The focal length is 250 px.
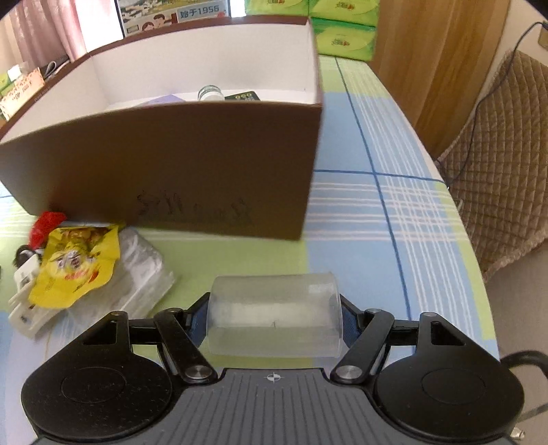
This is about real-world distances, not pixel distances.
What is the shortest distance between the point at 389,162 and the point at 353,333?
0.215 m

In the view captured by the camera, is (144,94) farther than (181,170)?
Yes

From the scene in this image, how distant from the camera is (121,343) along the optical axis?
0.063 metres

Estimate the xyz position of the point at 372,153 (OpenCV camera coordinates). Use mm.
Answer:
(108, -92, 256)

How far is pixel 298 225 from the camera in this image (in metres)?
0.181

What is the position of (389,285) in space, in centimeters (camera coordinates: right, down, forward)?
(8.9, 3.7, 17.9)

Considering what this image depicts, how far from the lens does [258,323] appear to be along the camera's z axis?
0.369 feet

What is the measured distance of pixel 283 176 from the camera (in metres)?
0.139

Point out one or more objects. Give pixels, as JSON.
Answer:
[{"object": "clear cup", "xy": [274, 315]}]

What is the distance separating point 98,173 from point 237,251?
12.1 centimetres

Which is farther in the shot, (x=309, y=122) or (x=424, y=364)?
(x=309, y=122)

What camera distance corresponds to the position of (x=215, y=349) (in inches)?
4.56

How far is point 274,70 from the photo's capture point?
11.54 inches

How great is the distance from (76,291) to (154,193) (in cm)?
8.8

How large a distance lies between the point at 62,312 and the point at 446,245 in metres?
0.351

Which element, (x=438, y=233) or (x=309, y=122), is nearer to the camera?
(x=309, y=122)

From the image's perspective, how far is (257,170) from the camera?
0.138 m

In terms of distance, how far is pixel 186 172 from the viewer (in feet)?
0.466
